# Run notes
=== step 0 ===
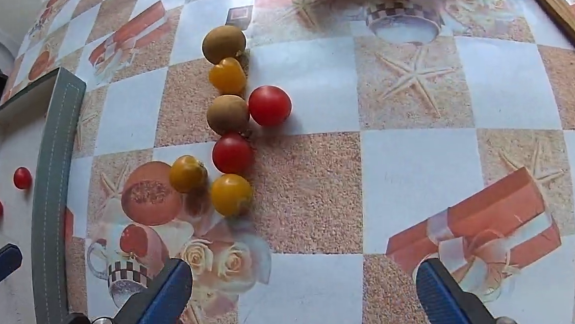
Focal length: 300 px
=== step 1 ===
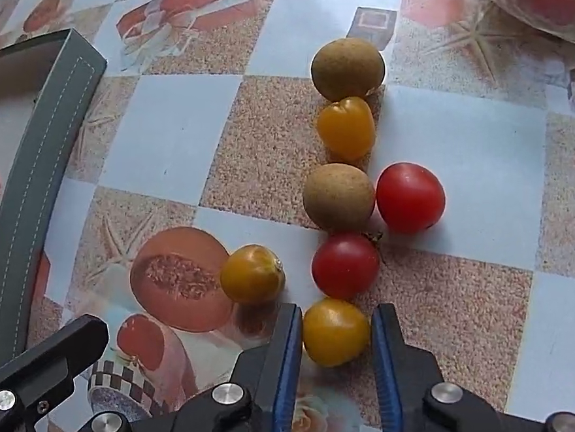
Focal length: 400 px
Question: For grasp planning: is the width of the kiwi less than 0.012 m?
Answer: no

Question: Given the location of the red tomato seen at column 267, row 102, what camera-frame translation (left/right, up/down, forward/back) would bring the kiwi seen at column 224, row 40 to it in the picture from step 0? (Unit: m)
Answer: right 0.029 m; down 0.044 m; back 0.011 m

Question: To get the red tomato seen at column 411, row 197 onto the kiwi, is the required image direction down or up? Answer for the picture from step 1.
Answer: up

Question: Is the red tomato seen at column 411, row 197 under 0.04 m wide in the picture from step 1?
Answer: yes

